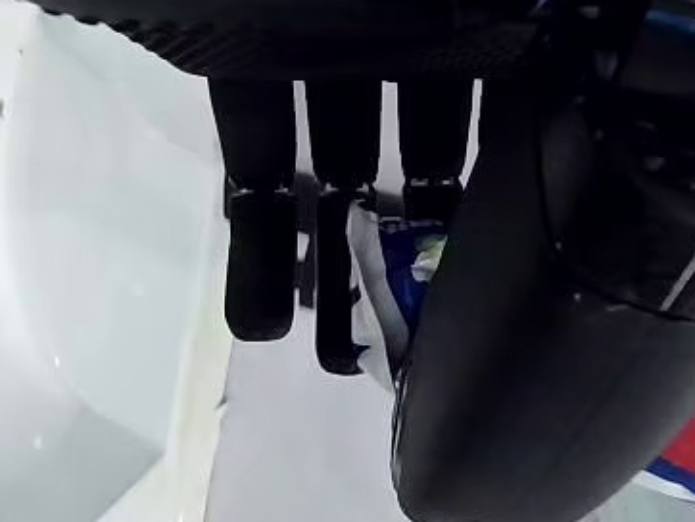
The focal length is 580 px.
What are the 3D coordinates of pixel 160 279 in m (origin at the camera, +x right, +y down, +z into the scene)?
(-0.131, 0.013, 0.445)

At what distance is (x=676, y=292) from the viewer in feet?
0.135

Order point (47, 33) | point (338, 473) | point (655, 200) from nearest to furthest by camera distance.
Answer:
1. point (655, 200)
2. point (47, 33)
3. point (338, 473)

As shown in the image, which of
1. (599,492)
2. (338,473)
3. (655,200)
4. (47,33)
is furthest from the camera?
(338,473)

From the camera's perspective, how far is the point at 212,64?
75 mm

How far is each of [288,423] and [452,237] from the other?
0.542 metres

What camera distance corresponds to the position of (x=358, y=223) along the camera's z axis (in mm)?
139

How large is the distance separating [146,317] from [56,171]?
114 mm

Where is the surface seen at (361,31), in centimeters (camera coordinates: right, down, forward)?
(0.1, -2.1, 5.5)

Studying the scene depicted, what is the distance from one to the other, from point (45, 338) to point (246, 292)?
0.342 m

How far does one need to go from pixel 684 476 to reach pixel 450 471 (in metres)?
0.063

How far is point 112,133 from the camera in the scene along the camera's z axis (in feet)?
1.386

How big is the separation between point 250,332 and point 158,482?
1.151 feet

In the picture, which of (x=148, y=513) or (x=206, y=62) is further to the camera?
(x=148, y=513)

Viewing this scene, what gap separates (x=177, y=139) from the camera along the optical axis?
1.386ft

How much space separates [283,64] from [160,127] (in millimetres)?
374

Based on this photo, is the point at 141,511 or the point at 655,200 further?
the point at 141,511

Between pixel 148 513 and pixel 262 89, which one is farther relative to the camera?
pixel 148 513

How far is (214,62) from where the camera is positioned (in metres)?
0.074

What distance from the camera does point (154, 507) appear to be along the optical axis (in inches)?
17.68

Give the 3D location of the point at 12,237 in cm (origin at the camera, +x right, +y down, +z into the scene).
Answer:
(-21.0, -1.5, 41.2)

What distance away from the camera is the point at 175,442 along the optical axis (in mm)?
463

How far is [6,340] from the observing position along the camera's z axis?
0.418 meters
